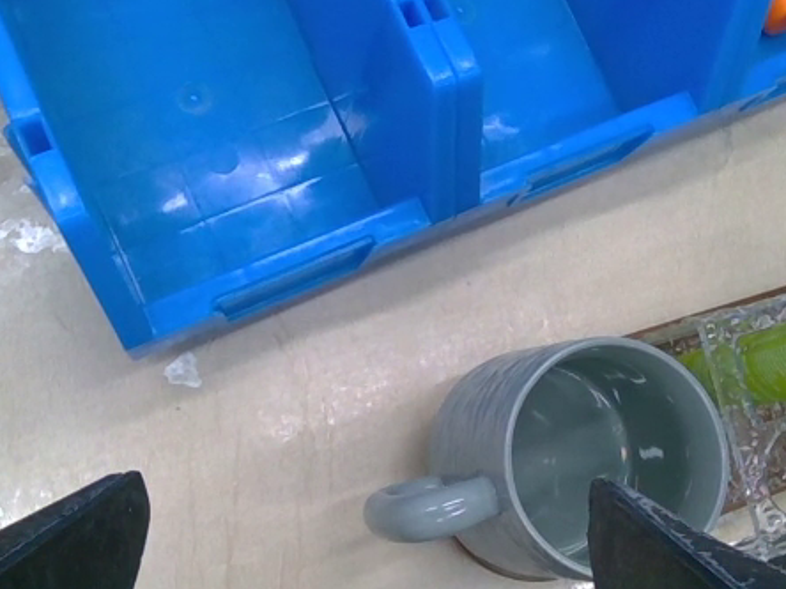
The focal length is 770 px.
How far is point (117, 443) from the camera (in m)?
0.35
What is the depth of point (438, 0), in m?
0.29
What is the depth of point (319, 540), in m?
0.36
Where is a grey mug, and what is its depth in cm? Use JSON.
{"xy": [567, 414], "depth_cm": 35.9}
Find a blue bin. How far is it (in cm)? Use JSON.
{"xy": [285, 98], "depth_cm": 38.6}
